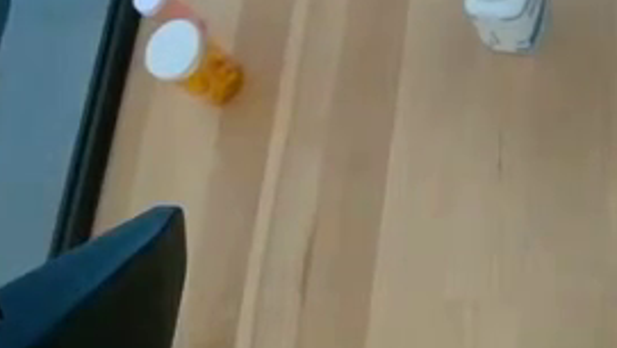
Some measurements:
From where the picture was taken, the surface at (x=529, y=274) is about 44 cm away.
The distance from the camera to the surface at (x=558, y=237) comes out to 44 cm.
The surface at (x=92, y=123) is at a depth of 60 cm.
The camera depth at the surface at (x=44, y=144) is 184 cm.
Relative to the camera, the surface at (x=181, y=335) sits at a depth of 53 cm.
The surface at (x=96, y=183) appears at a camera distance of 60 cm.
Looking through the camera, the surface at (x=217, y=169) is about 56 cm away.
